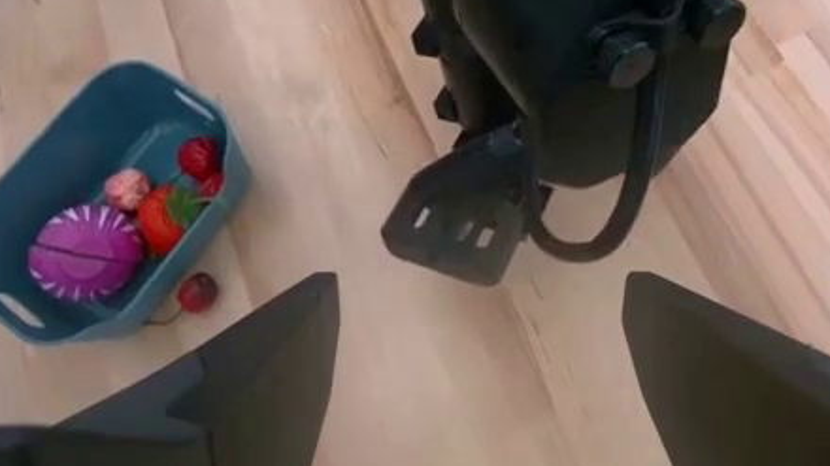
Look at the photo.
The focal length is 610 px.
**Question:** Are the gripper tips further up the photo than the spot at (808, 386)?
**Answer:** yes

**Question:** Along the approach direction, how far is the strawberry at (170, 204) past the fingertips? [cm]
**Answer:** 22.7 centimeters

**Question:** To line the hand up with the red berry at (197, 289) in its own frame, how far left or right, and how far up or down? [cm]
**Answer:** 14.8 centimeters left, then 12.4 centimeters down

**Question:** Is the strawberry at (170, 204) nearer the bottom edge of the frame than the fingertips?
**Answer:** no

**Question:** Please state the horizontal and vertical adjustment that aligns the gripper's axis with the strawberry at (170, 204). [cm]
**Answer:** 16.2 centimeters left, then 7.6 centimeters down

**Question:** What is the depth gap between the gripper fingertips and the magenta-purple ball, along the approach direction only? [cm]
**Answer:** 20.9 centimeters

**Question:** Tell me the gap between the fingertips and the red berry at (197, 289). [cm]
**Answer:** 28.8 centimeters

